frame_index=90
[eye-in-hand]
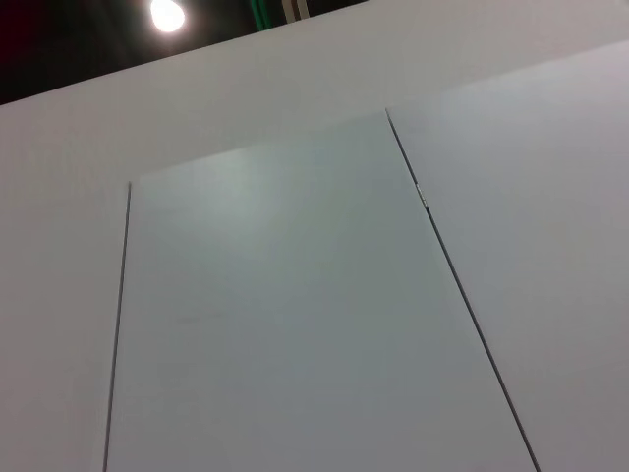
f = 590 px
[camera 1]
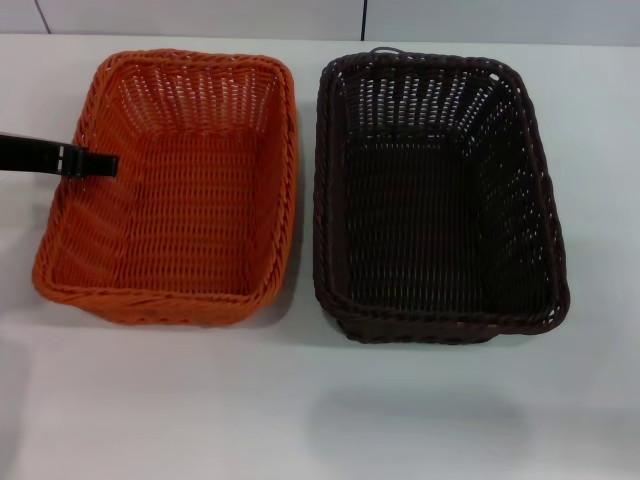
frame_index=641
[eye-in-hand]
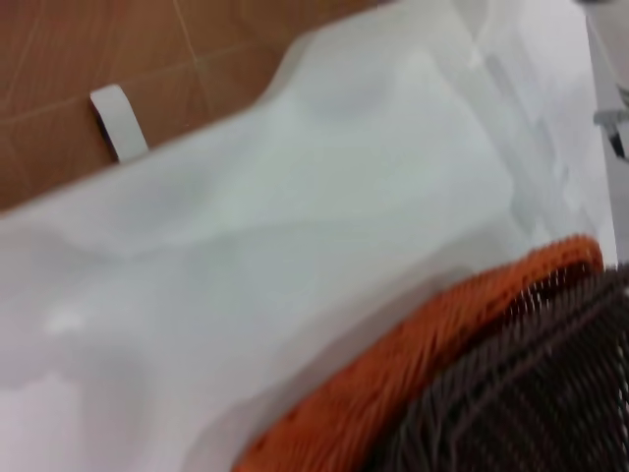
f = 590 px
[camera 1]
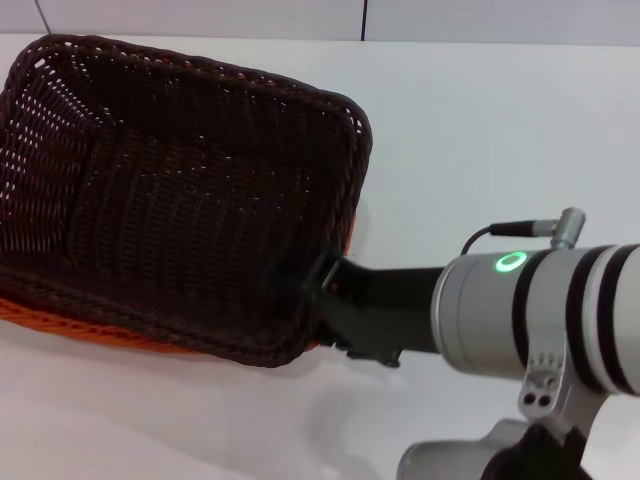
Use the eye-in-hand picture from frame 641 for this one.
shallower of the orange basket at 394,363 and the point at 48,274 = The point at 48,274.
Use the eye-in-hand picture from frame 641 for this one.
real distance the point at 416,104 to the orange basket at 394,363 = 173 mm.
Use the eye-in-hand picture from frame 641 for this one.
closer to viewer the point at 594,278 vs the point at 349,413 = The point at 349,413.
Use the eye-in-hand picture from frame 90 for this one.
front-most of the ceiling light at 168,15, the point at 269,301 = The point at 269,301.
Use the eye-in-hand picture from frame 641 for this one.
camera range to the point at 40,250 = 221 mm.
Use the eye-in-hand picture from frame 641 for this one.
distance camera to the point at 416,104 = 381 mm.
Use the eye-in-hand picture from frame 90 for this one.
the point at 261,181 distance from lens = 853 mm.
